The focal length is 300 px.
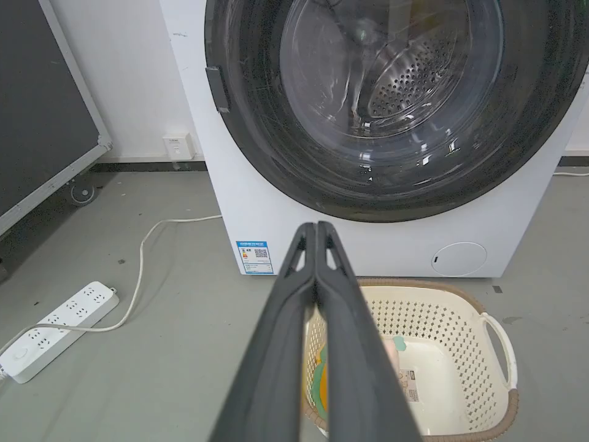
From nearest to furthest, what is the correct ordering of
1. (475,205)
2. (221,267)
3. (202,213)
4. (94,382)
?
(475,205) → (94,382) → (221,267) → (202,213)

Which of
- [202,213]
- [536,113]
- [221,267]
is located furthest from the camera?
[202,213]

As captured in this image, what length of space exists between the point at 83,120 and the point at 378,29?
40.52 inches

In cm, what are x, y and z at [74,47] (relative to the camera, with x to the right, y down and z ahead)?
(-71.5, -56.4, 99.0)

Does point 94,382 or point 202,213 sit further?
point 202,213

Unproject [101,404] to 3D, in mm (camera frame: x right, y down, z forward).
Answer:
(-358, 341, 582)

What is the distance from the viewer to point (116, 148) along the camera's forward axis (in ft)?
4.029

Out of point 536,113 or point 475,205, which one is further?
point 475,205

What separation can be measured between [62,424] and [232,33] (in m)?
0.720

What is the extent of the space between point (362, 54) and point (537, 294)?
64.1cm

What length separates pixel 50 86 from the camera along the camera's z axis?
900 mm

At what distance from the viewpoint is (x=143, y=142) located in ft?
3.917

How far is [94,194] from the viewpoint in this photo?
116.4cm

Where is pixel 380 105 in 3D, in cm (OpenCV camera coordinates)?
(13.6, -18.5, 46.4)

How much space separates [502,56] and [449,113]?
105 mm

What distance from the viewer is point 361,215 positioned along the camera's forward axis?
1.686 feet

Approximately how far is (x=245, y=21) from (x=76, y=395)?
723 millimetres

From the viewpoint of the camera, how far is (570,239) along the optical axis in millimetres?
725

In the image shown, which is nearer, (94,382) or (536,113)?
(536,113)

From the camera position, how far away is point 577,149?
932mm

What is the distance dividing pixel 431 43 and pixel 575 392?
637 millimetres

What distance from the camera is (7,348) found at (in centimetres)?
70.0

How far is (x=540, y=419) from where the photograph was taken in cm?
45.0
